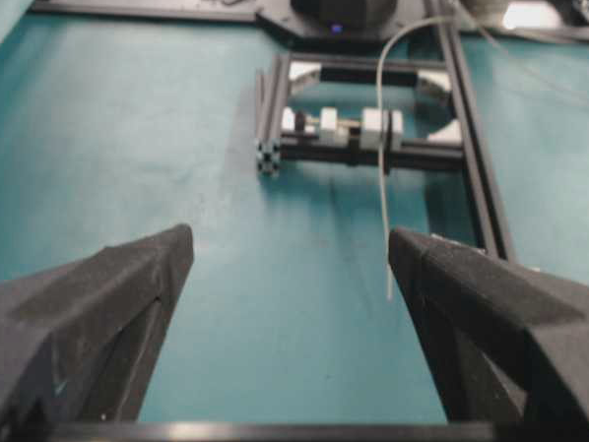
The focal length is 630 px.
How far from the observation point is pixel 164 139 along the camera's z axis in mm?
564

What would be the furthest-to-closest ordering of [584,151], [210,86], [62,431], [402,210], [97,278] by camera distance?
1. [210,86]
2. [584,151]
3. [402,210]
4. [97,278]
5. [62,431]

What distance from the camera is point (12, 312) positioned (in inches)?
3.65

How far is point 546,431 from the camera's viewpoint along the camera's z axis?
0.296 ft

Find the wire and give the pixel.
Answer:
(383, 177)

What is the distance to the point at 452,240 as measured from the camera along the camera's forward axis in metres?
0.48

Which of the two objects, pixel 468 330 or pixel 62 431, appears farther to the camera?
pixel 468 330

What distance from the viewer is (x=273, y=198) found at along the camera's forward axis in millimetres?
510

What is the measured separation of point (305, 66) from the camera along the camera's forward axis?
614 millimetres

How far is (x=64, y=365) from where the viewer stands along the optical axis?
0.291 ft

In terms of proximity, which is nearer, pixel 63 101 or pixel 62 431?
pixel 62 431

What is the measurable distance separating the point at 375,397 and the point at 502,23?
54.5cm

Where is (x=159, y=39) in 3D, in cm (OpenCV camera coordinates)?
(-15.3, -20.6, 70.3)

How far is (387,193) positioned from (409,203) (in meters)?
0.02

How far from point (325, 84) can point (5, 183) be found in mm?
322

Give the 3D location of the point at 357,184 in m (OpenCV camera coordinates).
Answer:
(0.052, -0.031, 0.527)

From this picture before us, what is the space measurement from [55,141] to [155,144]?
9.0 centimetres

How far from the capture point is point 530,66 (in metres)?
0.69
